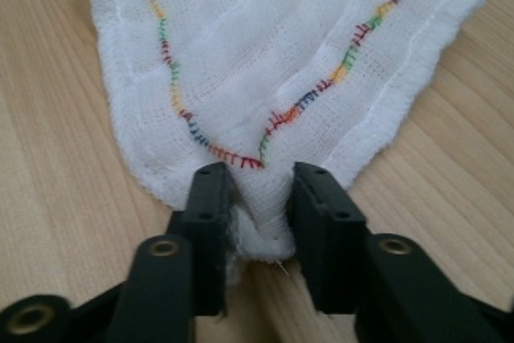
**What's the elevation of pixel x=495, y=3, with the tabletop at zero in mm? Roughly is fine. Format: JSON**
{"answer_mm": 0}

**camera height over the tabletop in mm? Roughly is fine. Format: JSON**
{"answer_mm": 108}

